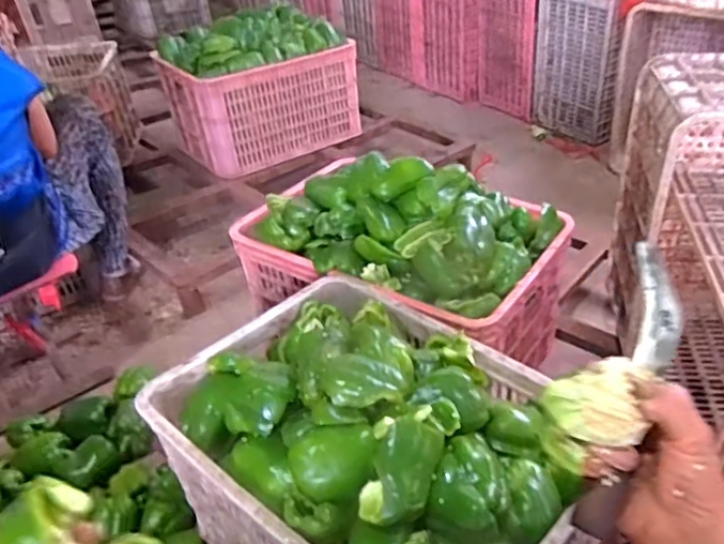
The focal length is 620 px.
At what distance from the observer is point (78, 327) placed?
5.572 feet

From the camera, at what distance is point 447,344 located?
81.1 centimetres

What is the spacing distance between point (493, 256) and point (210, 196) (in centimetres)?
123.6

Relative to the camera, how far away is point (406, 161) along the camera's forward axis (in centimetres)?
103.1

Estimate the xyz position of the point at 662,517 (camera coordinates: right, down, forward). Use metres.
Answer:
(0.194, 0.158, 0.367)

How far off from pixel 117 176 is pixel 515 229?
103.1 cm

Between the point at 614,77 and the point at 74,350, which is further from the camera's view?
the point at 614,77

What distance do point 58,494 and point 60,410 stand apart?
3.602ft

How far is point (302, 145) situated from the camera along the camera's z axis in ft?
6.434

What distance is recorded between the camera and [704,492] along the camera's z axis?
0.352m

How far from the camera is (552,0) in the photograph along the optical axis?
1.849 meters

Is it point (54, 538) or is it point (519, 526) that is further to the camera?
point (519, 526)

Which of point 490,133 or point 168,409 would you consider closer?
point 168,409

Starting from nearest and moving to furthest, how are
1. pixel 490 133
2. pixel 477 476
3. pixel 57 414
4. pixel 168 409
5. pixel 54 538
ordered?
pixel 54 538 → pixel 477 476 → pixel 168 409 → pixel 57 414 → pixel 490 133

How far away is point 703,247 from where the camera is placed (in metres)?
0.830

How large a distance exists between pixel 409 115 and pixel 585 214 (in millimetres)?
888

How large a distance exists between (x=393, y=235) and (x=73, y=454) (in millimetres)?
749

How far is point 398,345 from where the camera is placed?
734 mm

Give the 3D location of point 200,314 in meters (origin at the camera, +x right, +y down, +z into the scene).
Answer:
(-0.383, 0.110, 1.585)

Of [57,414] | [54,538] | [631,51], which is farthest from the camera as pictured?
[631,51]

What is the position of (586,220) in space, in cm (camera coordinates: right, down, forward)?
(58.9, -13.3, 157.2)

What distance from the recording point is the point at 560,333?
49.26 inches

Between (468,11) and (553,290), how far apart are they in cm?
141.7
